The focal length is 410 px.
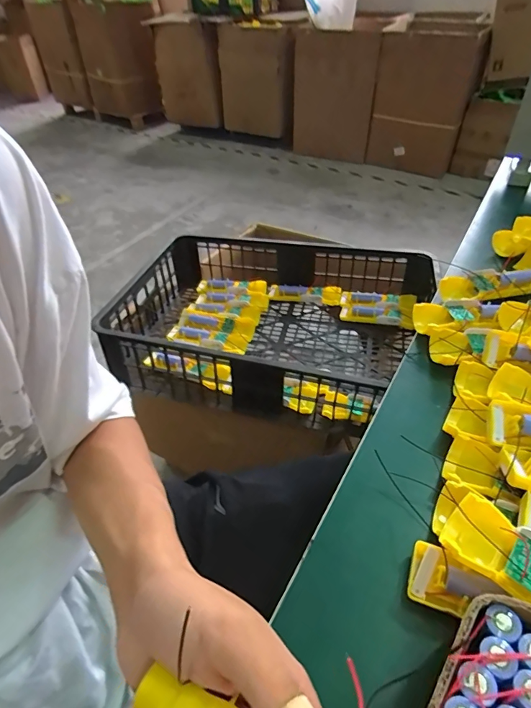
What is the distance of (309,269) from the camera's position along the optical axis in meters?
0.91

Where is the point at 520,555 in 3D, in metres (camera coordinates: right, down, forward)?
(0.174, 0.137, 0.277)

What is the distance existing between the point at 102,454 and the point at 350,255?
68.9cm

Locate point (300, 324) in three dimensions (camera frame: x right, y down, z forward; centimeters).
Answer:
(7.7, -6.6, 89.3)

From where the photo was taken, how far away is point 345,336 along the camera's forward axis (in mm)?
862

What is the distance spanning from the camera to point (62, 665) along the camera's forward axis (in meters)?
0.34

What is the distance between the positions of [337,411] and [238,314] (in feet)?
1.07

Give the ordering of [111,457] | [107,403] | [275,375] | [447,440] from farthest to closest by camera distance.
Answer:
[275,375] > [447,440] > [107,403] > [111,457]

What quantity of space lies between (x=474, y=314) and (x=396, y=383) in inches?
5.98

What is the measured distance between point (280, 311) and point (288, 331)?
75mm

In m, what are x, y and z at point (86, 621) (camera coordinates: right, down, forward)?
(-0.162, 0.242, 0.368)

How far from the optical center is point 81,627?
36.1cm

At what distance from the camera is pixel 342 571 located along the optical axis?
33.9 cm

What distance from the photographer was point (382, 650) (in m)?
0.29

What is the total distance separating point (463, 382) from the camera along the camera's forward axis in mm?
459

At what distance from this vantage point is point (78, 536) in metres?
0.37

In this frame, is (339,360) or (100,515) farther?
(339,360)

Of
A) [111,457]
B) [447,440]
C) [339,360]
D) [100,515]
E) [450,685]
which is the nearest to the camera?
[450,685]

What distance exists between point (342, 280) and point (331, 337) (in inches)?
5.86

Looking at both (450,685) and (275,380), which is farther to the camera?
(275,380)

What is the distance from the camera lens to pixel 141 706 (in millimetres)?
167

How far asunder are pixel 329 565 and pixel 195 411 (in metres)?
0.56

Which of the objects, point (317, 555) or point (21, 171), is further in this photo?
point (317, 555)
